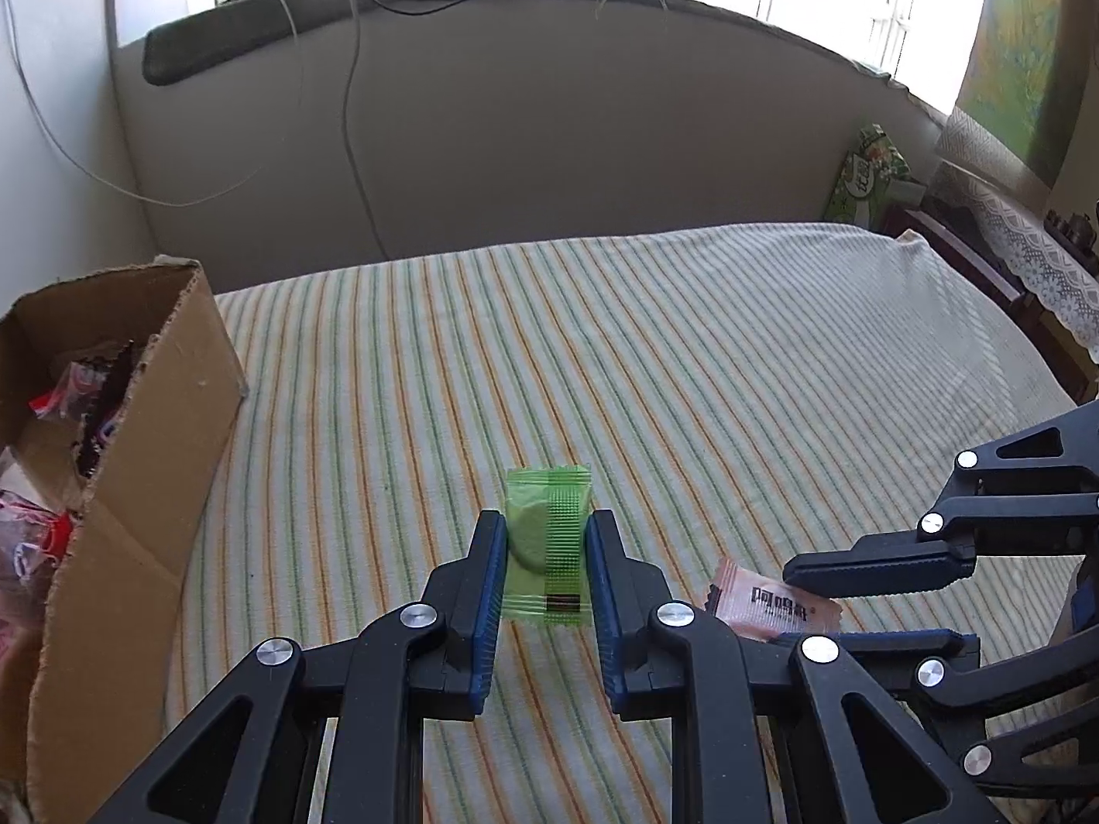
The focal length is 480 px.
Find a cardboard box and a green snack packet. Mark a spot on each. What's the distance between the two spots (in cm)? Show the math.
Cardboard box: at (157, 298), depth ≈ 14.5 cm
Green snack packet: at (548, 501), depth ≈ 12.7 cm
Difference across the image ≈ 17.6 cm
Depth difference = 14.5 - 12.7 = 1.8 cm
Total distance = sqrt(difference across the image^2 + depth difference^2) = sqrt(17.6^2 + 1.8^2) = 17.7 cm
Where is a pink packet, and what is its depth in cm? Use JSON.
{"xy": [759, 605], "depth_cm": 11.6}
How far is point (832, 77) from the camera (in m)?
0.577
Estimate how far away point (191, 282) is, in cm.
13.0
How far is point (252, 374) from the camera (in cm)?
18.8
